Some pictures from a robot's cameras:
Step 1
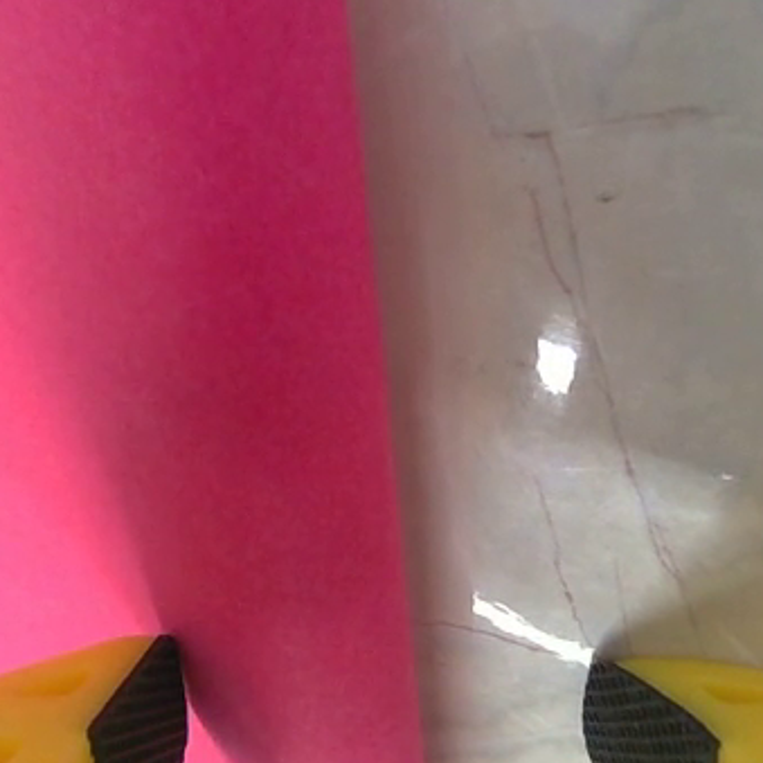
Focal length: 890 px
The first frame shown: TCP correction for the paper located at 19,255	3.6 cm left, 4.4 cm up.
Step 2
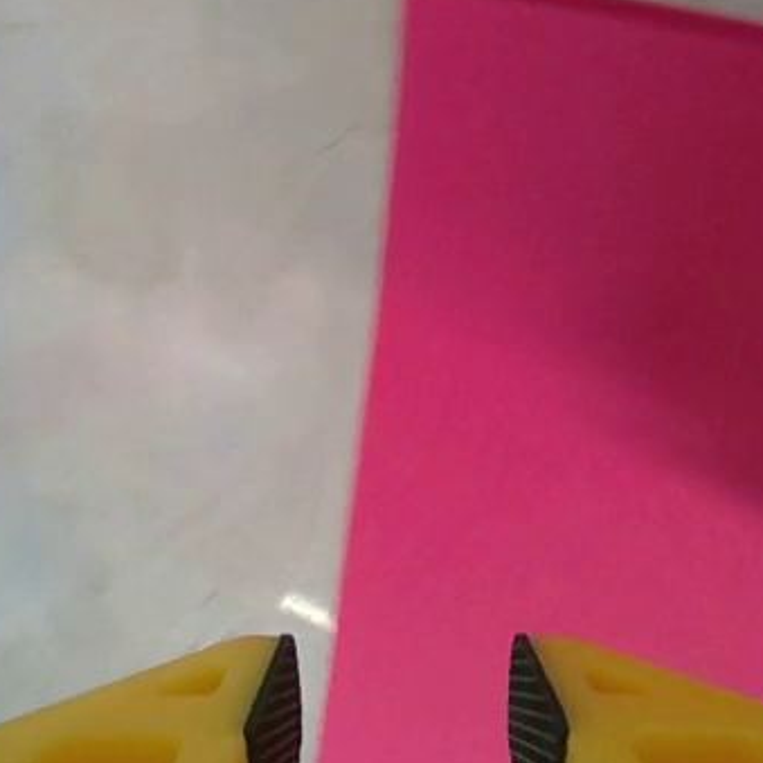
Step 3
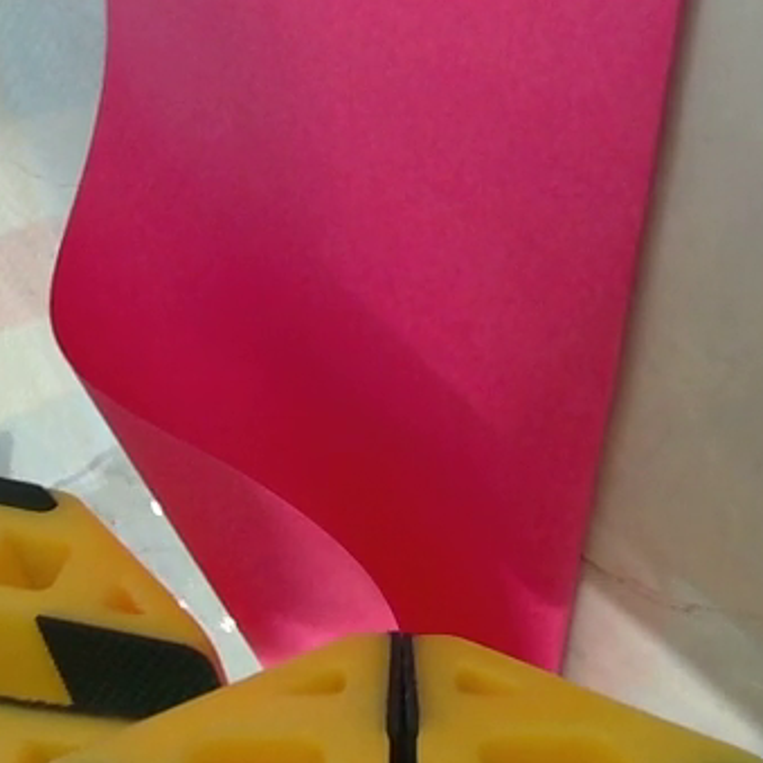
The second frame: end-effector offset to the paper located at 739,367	3.9 cm right, 2.5 cm up, 2.3 cm forward.
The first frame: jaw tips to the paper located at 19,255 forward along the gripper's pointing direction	0.9 cm.
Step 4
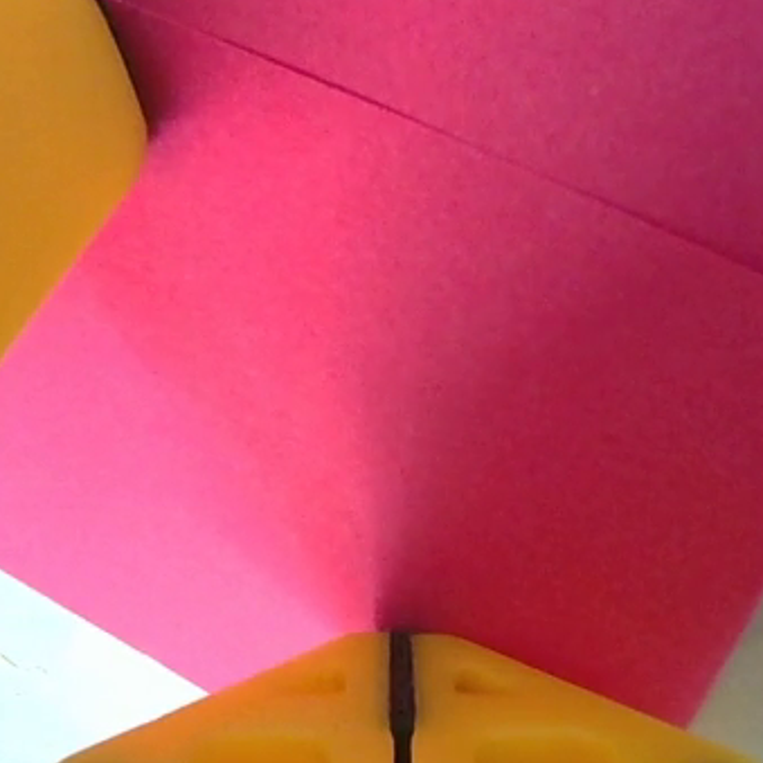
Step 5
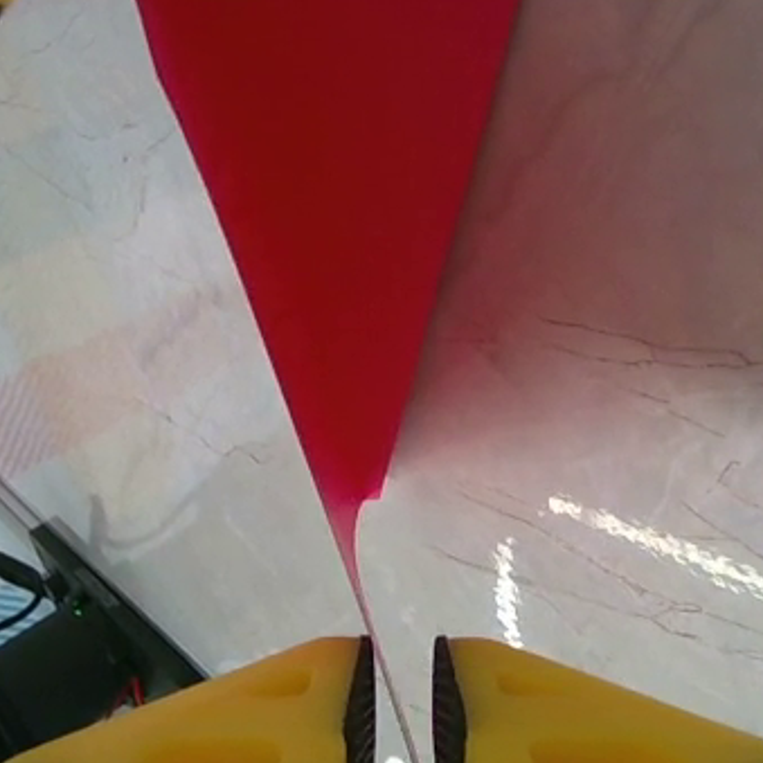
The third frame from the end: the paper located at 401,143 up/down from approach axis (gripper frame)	5.1 cm up.
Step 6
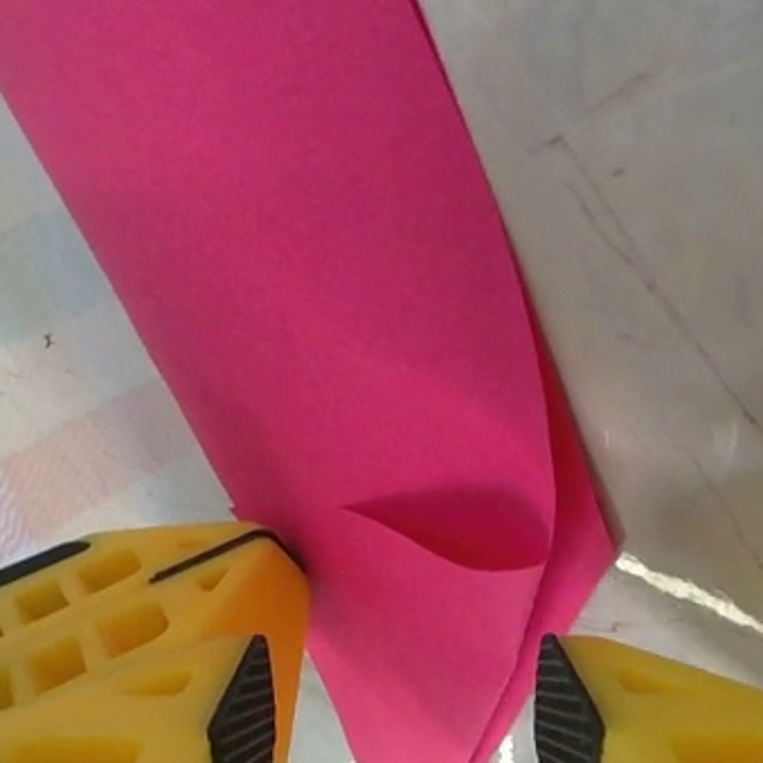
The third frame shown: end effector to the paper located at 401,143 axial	2.2 cm.
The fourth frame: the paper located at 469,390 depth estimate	7.0 cm.
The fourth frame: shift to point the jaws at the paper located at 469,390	0.5 cm right, 3.9 cm up.
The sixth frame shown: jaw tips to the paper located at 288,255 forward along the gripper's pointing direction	4.1 cm.
